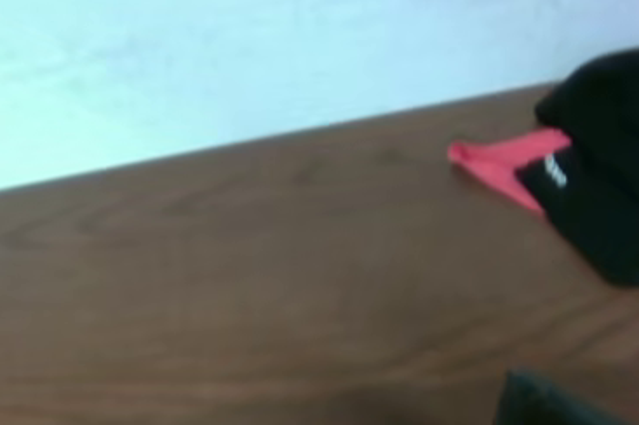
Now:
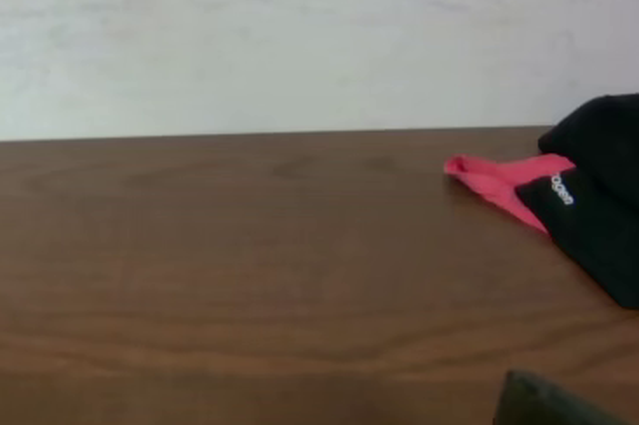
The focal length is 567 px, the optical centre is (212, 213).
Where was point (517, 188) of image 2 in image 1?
[516, 171]
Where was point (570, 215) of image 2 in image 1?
[563, 196]
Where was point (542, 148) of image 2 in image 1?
[539, 118]
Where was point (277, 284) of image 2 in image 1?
[313, 303]
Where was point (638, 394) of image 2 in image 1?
[623, 370]
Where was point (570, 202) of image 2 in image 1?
[563, 183]
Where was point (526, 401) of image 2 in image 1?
on the gripper
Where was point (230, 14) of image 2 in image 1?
[229, 41]
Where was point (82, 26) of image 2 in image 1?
[96, 74]
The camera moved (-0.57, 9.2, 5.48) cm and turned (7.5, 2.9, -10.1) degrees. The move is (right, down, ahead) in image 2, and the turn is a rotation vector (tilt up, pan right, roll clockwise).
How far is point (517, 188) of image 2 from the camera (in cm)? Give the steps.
Same point in image 1: (516, 171)
Lens distortion: small
Corrected for the turn = (516, 171) rotated by (-7.5, -2.9, 10.1) degrees = (478, 295)
Disparity in y = 295 - 188 = 107 px
Pixels from centre = 295 - 213 = 82 px
Depth = (focal length × move down - pixels from centre × move ahead) / disparity = (567 × 9.2 - 82 × 5.48) / 107 = (5216.4 - 449.36) / 107 = 4767.04 / 107 = 44.6 cm
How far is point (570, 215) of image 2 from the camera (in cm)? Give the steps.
Same point in image 1: (563, 196)
Lens distortion: small
Corrected for the turn = (563, 196) rotated by (-7.5, -2.9, 10.1) degrees = (519, 328)
Disparity in y = 328 - 215 = 113 px
Pixels from centre = 328 - 213 = 115 px
Depth = (focal length × move down - pixels from centre × move ahead) / disparity = (567 × 9.2 - 115 × 5.48) / 113 = (5216.4 - 630.2) / 113 = 4586.2 / 113 = 40.6 cm
